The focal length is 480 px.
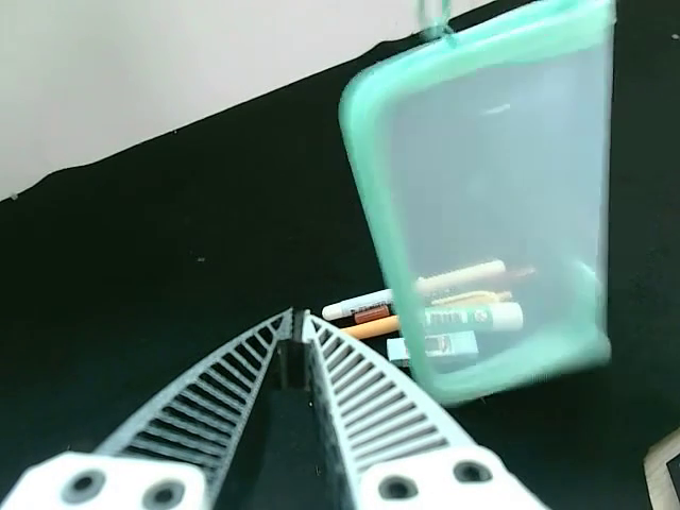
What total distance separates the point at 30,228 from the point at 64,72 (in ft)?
0.568

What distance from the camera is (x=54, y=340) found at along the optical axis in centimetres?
39.3

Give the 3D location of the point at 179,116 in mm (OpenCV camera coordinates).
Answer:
(-176, -156, 568)

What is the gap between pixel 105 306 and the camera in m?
0.406

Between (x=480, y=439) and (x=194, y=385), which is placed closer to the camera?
(x=194, y=385)

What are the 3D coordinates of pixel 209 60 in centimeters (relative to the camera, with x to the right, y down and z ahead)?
(-13.4, -21.4, 54.7)

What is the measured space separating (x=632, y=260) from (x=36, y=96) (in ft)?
1.913

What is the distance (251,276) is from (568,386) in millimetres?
253

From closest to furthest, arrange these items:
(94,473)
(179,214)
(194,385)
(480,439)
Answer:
1. (94,473)
2. (194,385)
3. (480,439)
4. (179,214)

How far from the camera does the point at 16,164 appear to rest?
529mm

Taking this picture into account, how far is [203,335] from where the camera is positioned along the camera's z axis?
38.8 centimetres

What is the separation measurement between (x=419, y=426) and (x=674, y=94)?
521 mm

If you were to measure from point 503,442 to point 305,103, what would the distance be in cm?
39.0

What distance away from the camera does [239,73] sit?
56.8 cm

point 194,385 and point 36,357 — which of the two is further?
point 36,357

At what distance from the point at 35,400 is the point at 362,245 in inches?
11.15

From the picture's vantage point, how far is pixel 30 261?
437mm

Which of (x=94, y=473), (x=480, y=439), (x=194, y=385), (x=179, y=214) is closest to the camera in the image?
(x=94, y=473)

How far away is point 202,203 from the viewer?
457 mm

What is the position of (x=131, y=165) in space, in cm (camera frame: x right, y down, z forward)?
(-20.1, -8.6, 49.4)

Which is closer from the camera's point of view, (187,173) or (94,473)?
(94,473)

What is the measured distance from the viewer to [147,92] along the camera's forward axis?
0.542 m

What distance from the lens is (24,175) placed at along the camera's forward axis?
0.543 metres
